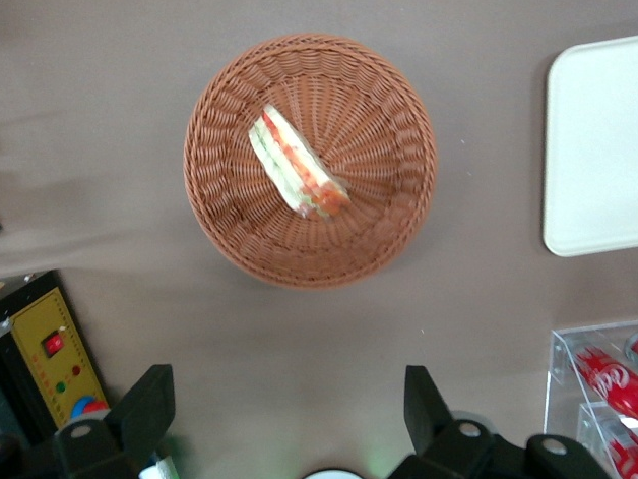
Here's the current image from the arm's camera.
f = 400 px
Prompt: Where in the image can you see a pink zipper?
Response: no pink zipper in this image

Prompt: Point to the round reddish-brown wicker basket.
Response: (x=400, y=215)

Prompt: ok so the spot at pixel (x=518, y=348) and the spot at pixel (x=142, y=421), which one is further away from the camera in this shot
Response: the spot at pixel (x=518, y=348)

